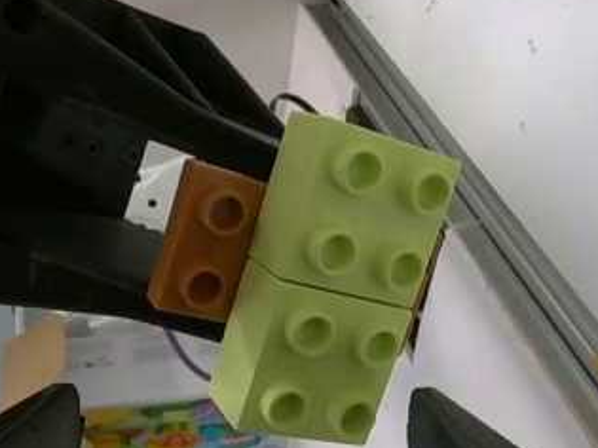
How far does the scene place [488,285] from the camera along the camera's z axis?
0.44m

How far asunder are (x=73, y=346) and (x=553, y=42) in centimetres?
68.4

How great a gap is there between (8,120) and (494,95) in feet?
1.06

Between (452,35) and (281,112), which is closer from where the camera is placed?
(452,35)

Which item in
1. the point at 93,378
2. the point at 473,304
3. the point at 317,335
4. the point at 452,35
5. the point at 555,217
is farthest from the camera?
the point at 93,378

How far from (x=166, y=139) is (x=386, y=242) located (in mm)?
52

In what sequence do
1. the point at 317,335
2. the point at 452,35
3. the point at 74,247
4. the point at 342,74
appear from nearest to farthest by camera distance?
the point at 317,335, the point at 74,247, the point at 452,35, the point at 342,74

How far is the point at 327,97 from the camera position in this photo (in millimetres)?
732

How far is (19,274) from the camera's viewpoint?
16.3 cm

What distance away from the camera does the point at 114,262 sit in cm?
17.0

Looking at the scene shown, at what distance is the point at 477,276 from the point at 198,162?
1.083ft

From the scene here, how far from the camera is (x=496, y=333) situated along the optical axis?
0.44 m

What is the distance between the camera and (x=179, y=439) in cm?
89.9

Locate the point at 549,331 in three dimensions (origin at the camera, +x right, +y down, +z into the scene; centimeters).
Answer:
(13.4, 5.8, 39.9)

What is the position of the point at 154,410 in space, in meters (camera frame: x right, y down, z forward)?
(-0.170, 0.220, 0.856)

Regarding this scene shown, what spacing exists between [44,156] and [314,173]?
9.1cm

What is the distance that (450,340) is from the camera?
1.632ft

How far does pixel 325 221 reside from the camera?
5.57 inches

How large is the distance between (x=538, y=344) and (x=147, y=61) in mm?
290

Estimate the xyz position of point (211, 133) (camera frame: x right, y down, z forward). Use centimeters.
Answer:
(-1.8, -1.9, 15.9)

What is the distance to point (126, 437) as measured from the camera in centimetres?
87.3

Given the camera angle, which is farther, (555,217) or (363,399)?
(555,217)

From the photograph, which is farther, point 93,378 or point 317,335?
point 93,378
